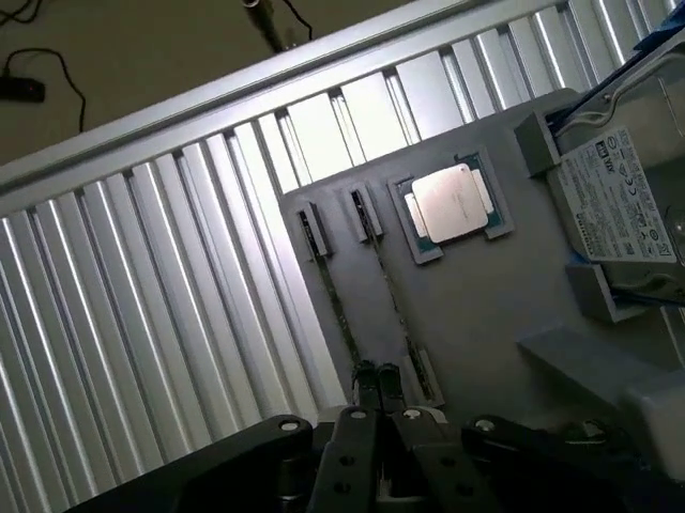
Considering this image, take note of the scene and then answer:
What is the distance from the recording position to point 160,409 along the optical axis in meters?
0.295

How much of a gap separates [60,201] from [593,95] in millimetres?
342

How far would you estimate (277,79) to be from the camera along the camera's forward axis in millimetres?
291

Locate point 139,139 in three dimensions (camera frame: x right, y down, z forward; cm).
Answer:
(-14.7, -8.9, 30.4)

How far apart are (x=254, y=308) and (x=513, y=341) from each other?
0.171 meters

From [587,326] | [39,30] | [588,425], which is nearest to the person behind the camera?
[588,425]

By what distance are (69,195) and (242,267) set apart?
14.1cm

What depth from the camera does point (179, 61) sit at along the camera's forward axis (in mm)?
1153

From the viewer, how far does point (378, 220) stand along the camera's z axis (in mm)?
253

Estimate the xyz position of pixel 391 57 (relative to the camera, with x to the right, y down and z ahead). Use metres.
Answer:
(0.033, -0.138, 0.282)

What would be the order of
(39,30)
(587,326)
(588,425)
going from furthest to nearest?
(39,30), (587,326), (588,425)

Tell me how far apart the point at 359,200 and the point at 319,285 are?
0.064 m

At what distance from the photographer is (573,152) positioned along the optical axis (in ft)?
0.714

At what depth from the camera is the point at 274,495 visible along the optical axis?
9.8 centimetres

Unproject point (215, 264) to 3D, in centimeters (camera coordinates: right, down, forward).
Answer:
(-8.8, 0.2, 29.4)

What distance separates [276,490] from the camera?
9.8 centimetres

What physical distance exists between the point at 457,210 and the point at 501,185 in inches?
1.44

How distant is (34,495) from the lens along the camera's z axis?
303 mm

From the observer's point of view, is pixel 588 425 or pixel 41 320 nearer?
pixel 588 425

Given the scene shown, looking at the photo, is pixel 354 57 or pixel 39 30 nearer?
pixel 354 57

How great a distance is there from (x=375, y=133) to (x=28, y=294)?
10.90 inches

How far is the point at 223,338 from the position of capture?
291mm
